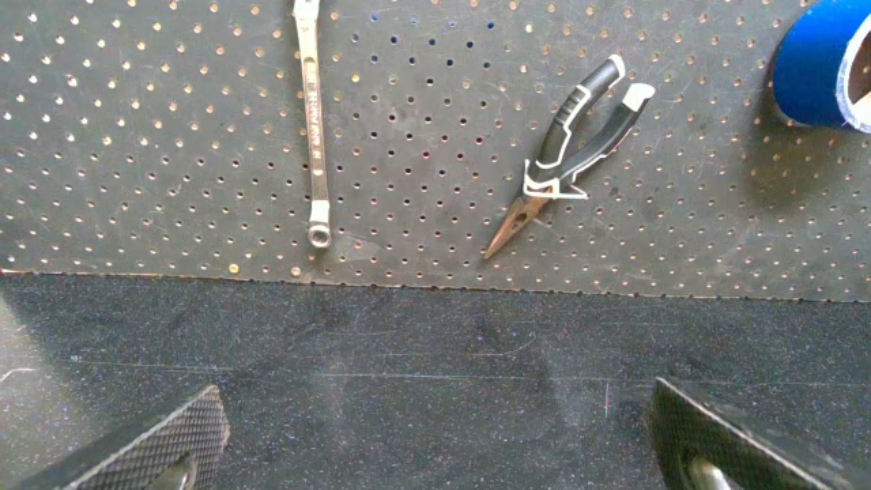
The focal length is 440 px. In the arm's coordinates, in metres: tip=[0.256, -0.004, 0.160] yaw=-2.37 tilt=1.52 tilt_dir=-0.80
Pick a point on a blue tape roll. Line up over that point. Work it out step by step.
Blue tape roll: at (817, 68)
Where the gripper would land: below the picture
Gap right in the picture: about 0.239 m
Gap up in the picture: about 0.241 m
Picture right, in the arm's axes = (cos(yaw), sin(yaw)) = (cos(-2.37), sin(-2.37)) = (-0.717, -0.697)
Picture up, in the arm's axes = (-sin(yaw), cos(yaw)) = (0.697, -0.717)
Move = gap right * picture right + gap up * picture up = 0.239 * (-0.717, -0.697) + 0.241 * (0.697, -0.717) = (-0.003, -0.339) m
New position = tip + move = (0.256, -0.004) + (-0.003, -0.339) = (0.253, -0.343) m
Distance to move = sqrt((-0.003)^2 + (-0.339)^2) = 0.339 m
Lined up to begin with (within 0.02 m)? 0.339 >= 0.02, so no
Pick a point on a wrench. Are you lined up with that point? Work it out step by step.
Wrench: at (310, 124)
Where the gripper would land: below the picture
Gap right in the picture: about -0.092 m
Gap up in the picture: about 0.247 m
Picture right, in the arm's axes = (cos(yaw), sin(yaw)) = (cos(-2.37), sin(-2.37)) = (-0.717, -0.697)
Picture up, in the arm's axes = (-sin(yaw), cos(yaw)) = (0.697, -0.717)
Move = gap right * picture right + gap up * picture up = -0.092 * (-0.717, -0.697) + 0.247 * (0.697, -0.717) = (0.238, -0.113) m
New position = tip + move = (0.256, -0.004) + (0.238, -0.113) = (0.494, -0.117) m
Distance to move = sqrt(0.238^2 + (-0.113)^2) = 0.263 m
Lined up (within 0.02 m)? 0.263 >= 0.02, so no
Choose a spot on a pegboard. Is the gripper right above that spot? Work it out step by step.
Pegboard: at (165, 164)
Where the gripper would land: below the picture
Gap right in the picture: about -0.204 m
Gap up in the picture: about 0.248 m
Picture right, in the arm's axes = (cos(yaw), sin(yaw)) = (cos(-2.37), sin(-2.37)) = (-0.717, -0.697)
Picture up, in the arm's axes = (-sin(yaw), cos(yaw)) = (0.697, -0.717)
Move = gap right * picture right + gap up * picture up = -0.204 * (-0.717, -0.697) + 0.248 * (0.697, -0.717) = (0.319, -0.036) m
New position = tip + move = (0.256, -0.004) + (0.319, -0.036) = (0.575, -0.040) m
Distance to move = sqrt(0.319^2 + (-0.036)^2) = 0.321 m
Lined up (within 0.02 m)? 0.321 >= 0.02, so no
